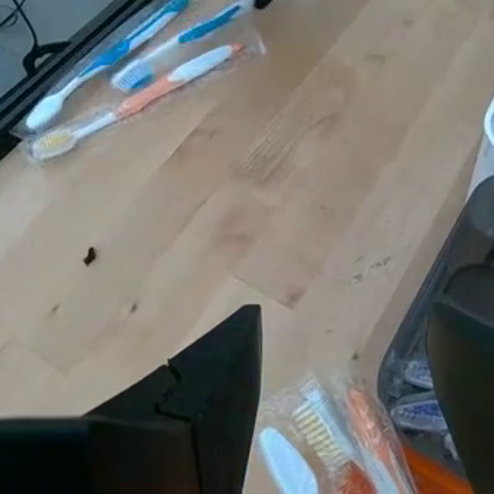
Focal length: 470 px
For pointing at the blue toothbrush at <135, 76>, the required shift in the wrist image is up.
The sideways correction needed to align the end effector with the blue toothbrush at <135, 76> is 5.6 inches left.
